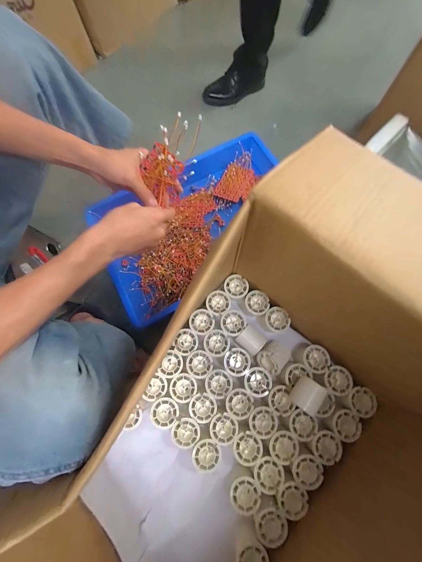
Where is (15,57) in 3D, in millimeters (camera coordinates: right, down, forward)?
(-274, -313, 315)

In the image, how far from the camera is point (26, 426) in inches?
8.24

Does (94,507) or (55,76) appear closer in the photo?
(55,76)

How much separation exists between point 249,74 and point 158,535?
1402mm

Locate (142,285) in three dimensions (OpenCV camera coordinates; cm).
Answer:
(-20.7, 1.4, 67.8)

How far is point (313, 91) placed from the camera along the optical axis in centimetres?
111.0

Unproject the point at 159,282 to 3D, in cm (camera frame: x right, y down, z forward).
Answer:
(-14.9, 0.3, 65.6)

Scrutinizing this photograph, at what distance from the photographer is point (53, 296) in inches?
10.71

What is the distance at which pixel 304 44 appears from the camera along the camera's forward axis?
1008mm

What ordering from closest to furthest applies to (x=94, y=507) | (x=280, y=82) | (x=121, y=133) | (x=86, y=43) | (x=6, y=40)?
(x=6, y=40) → (x=94, y=507) → (x=121, y=133) → (x=86, y=43) → (x=280, y=82)

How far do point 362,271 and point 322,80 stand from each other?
1.309m

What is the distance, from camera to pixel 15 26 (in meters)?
0.316

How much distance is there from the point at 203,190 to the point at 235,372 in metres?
0.592

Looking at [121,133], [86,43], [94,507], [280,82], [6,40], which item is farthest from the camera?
[280,82]

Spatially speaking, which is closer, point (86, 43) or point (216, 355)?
point (216, 355)

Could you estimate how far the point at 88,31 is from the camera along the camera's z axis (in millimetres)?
981

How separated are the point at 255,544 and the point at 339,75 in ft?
5.209

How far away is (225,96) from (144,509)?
1.294 metres

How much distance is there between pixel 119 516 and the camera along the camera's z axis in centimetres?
43.1

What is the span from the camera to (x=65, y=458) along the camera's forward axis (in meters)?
0.214

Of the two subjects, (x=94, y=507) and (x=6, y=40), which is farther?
(x=94, y=507)

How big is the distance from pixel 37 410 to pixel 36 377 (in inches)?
1.23

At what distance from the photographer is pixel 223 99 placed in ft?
2.990
